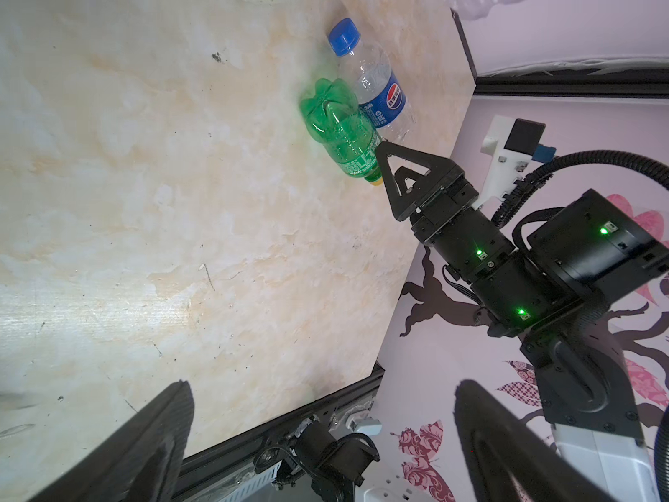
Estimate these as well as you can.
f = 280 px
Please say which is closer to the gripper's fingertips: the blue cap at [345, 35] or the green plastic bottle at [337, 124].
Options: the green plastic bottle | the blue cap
the green plastic bottle
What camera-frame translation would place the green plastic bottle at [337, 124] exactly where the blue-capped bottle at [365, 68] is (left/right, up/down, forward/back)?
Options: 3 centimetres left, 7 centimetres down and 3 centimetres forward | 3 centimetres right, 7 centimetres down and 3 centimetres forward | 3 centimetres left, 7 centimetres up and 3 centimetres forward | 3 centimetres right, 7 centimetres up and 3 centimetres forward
3 centimetres right, 7 centimetres up and 3 centimetres forward
